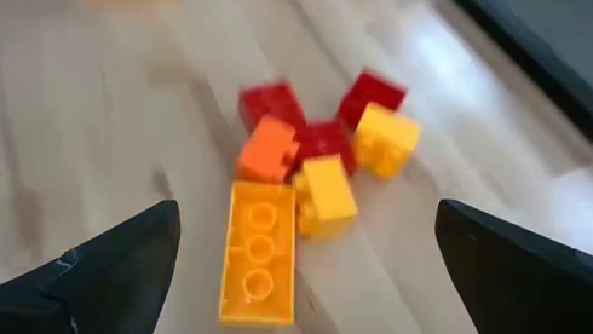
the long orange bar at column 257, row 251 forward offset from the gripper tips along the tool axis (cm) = 5.7
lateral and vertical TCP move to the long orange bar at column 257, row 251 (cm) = left: 2.1, down: 4.9
